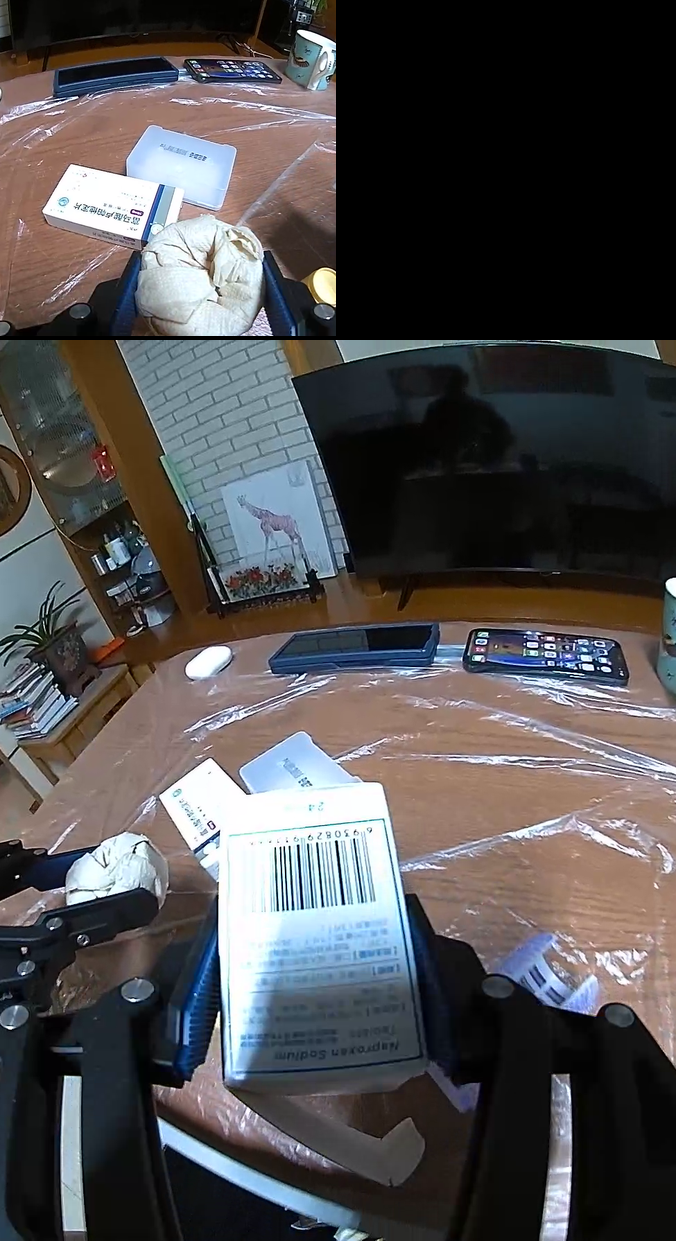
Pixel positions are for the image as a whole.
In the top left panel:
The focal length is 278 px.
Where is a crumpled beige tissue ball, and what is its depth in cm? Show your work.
Pixel: (199, 283)
Endpoints: (139, 272), (264, 292)
Apparent size = √((264 - 139)² + (292 - 272)²) = 127 px
Real size ≈ 4.7 cm
Distance from the camera = focal length × real size / apparent size = 278 × 4.7 / 127 = 10.3 cm
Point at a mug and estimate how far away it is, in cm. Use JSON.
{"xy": [314, 59], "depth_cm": 36.9}
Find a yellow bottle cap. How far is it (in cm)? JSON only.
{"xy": [325, 285], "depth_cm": 13.9}
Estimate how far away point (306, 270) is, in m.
0.192
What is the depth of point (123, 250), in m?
0.180
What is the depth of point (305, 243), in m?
0.208
